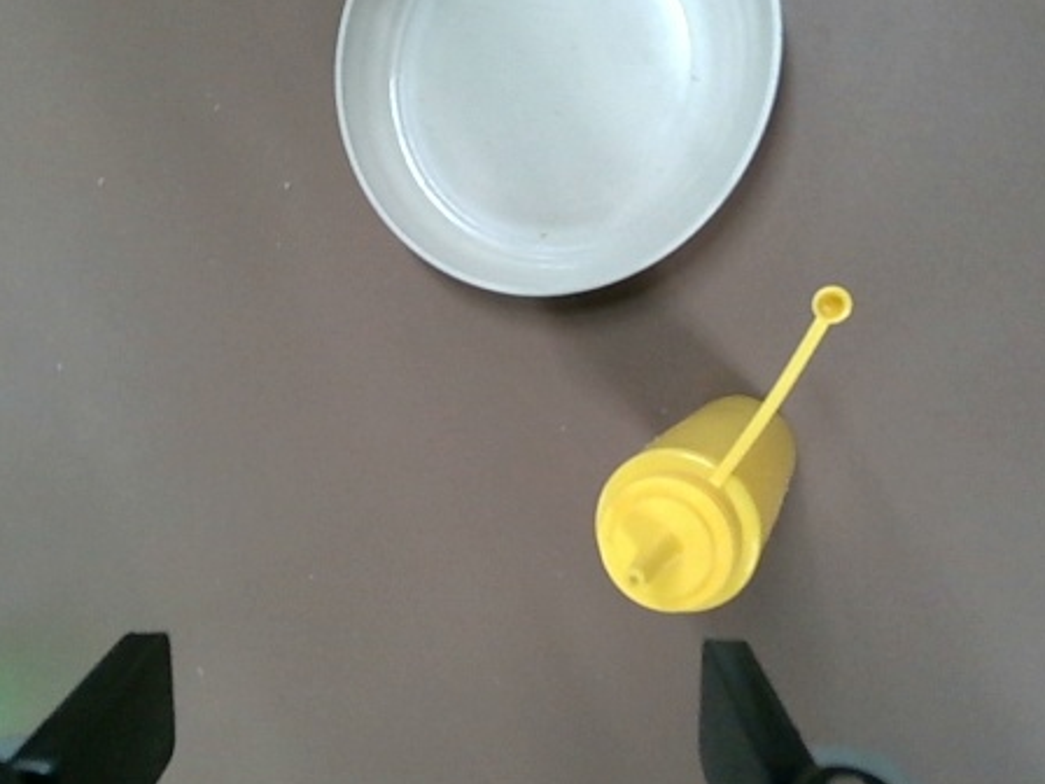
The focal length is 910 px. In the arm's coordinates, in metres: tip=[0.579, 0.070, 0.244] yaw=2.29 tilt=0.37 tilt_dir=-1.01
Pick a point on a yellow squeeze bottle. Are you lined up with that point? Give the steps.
Yellow squeeze bottle: pixel (689, 512)
Spot straight below the gripper: (594, 516)
Gap right in the image ≈ 0.028 m
Gap up in the image ≈ 0.005 m
Image right, in the arm's axes = (cos(yaw), sin(yaw)) = (cos(2.29), sin(2.29)) = (-0.659, 0.752)
Image up, in the arm's axes = (-sin(yaw), cos(yaw)) = (-0.752, -0.659)
Move = gap right × image right + gap up × image up = 0.028 × (-0.659, 0.752) + 0.005 × (-0.752, -0.659) = (-0.022, 0.018) m
New position = tip + move = (0.579, 0.070) + (-0.022, 0.018) = (0.557, 0.088) m
Length of the move = √((-0.022)² + 0.018²) = 0.028 m
Lined up (within 0.02 m)? 0.028 ≥ 0.02, so no
